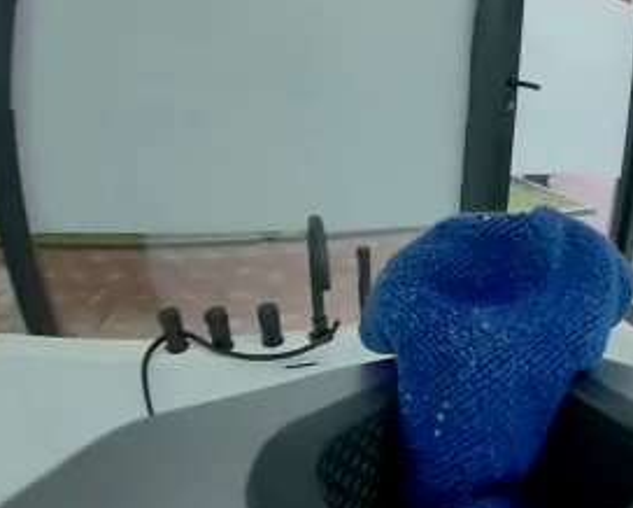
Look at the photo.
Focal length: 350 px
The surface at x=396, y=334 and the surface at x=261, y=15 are 1084 millimetres apart.
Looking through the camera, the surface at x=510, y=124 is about 996 millimetres away.
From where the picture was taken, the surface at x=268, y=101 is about 1006 millimetres away.
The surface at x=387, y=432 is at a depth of 86 millimetres.
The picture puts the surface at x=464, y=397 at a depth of 74 millimetres.
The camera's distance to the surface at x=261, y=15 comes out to 910 millimetres.
